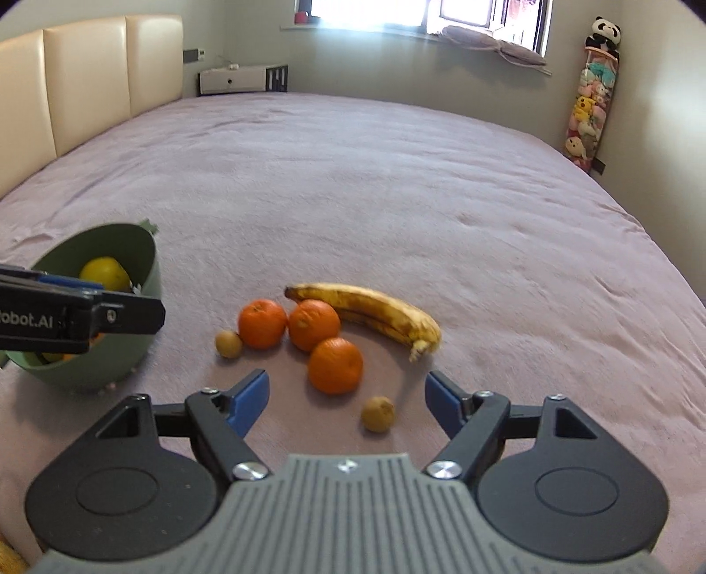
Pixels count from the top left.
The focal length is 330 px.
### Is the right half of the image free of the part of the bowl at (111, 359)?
Yes.

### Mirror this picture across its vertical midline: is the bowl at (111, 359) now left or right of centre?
Right.

